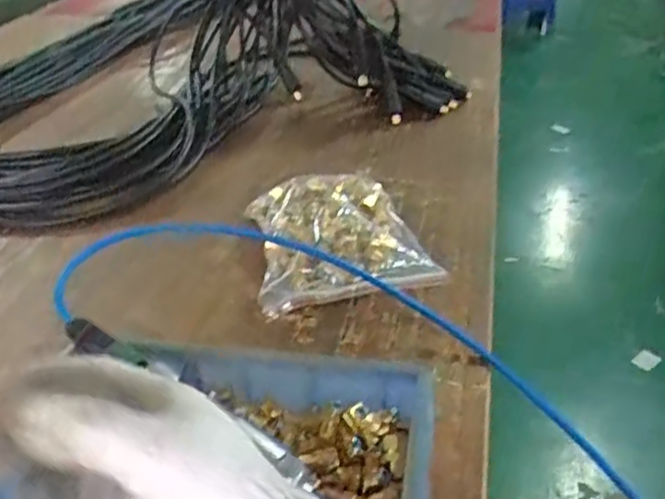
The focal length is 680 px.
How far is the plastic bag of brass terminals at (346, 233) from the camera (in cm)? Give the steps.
Edge pixels: (258, 304), (444, 268)
True span ≈ 21.6 cm
Span in pixels = √((444 − 258)² + (304 − 268)²) = 189 px
Distance = focal length × true span / span in pixels = 680 × 21.6 / 189 = 77.7 cm
